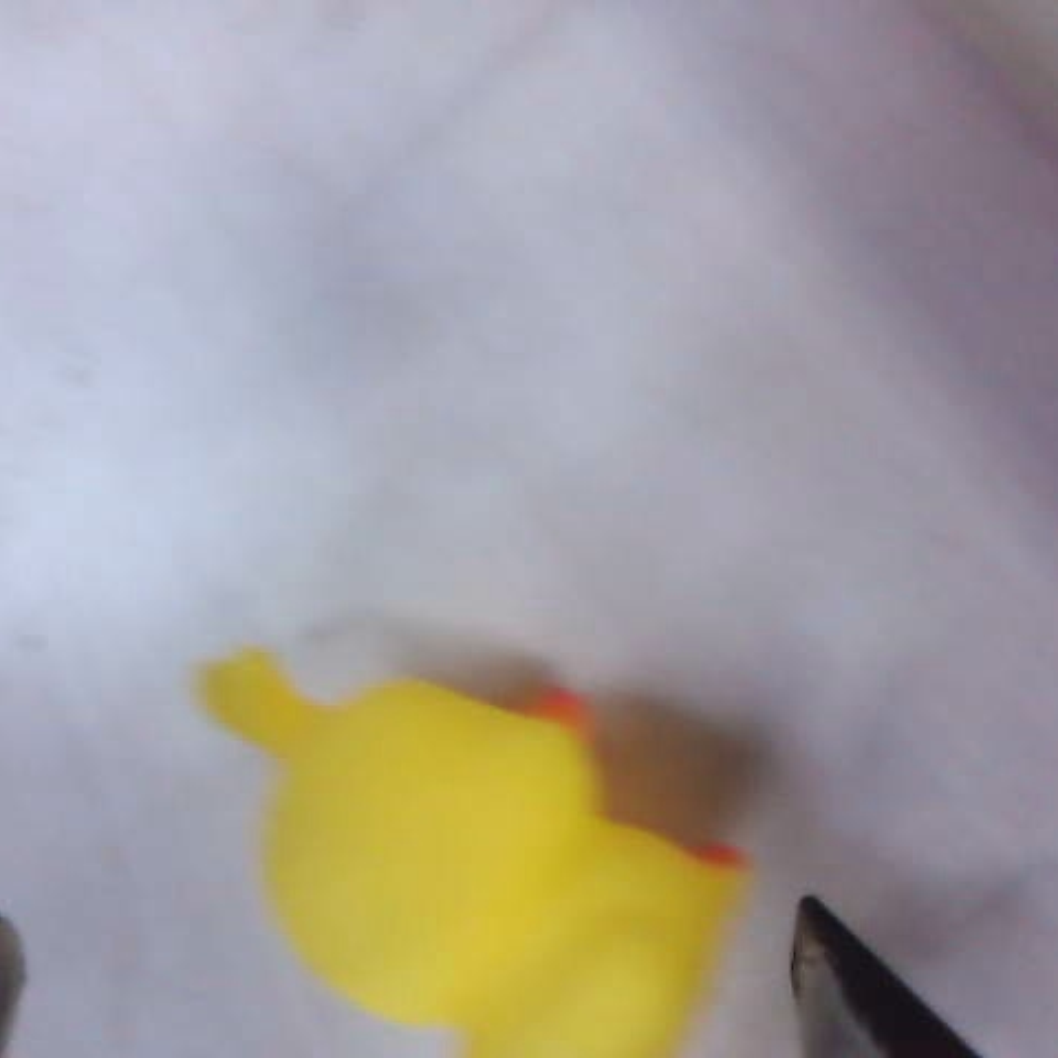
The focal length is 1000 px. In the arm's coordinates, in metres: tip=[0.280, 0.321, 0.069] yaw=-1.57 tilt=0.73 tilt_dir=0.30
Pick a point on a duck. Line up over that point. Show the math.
Duck: at (466, 871)
Going straight down, the gripper lands at: (415, 911)
Error right in the picture ≈ 0.005 m
Error up in the picture ≈ 0.004 m
Picture right, in the arm's axes = (cos(yaw), sin(yaw)) = (cos(-1.57), sin(-1.57)) = (0.001, -1.000)
Picture up, in the arm's axes = (-sin(yaw), cos(yaw)) = (1.000, 0.001)
Move = error right × picture right + error up × picture up = 0.005 × (0.001, -1.000) + 0.004 × (1.000, 0.001) = (0.004, -0.005) m
Target = tip + move = (0.280, 0.321) + (0.004, -0.005) = (0.284, 0.316) m
Distance to move = √(0.004² + (-0.005)²) = 0.006 m
Already lined up (within 0.02 m)? 0.006 < 0.02, so yes
